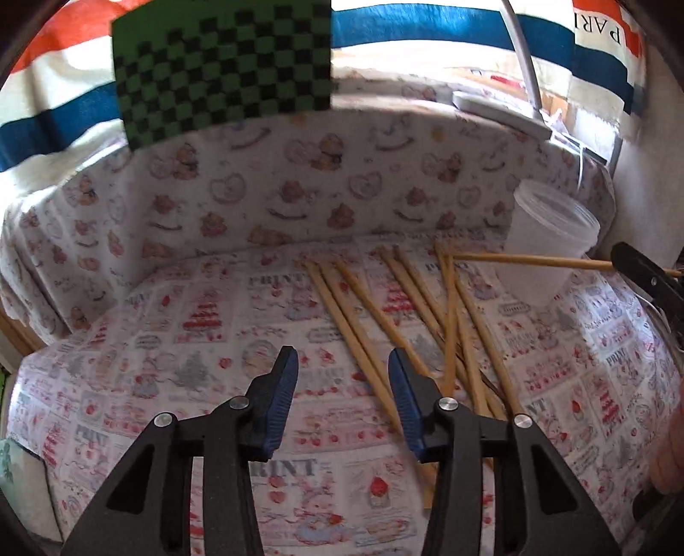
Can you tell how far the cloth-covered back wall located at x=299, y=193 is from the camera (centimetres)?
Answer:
Approximately 23.8 centimeters.
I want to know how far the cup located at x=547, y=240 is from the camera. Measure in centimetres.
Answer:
Approximately 17.0 centimeters.
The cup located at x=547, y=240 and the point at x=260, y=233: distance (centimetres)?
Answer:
Approximately 27.4 centimeters.
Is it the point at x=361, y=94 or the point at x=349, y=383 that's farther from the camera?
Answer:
The point at x=361, y=94.
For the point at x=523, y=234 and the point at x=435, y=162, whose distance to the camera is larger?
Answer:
The point at x=435, y=162.
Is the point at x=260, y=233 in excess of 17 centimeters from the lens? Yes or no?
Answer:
Yes.
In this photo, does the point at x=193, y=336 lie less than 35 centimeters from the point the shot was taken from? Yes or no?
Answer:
Yes.
